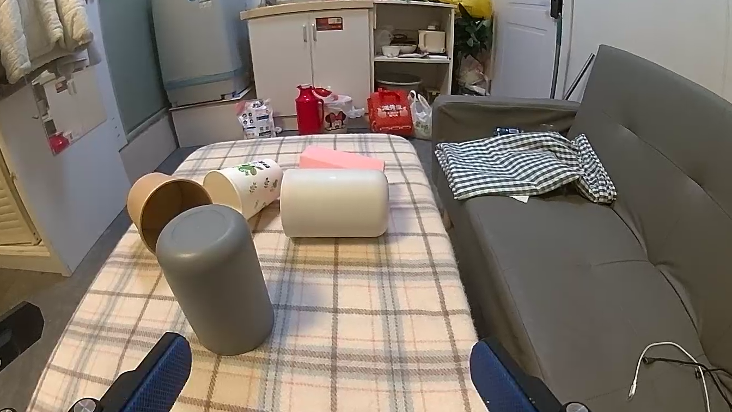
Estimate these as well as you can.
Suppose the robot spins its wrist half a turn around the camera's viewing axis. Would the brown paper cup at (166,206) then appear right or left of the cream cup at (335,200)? Right.
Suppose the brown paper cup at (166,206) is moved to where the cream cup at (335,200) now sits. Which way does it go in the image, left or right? Right.
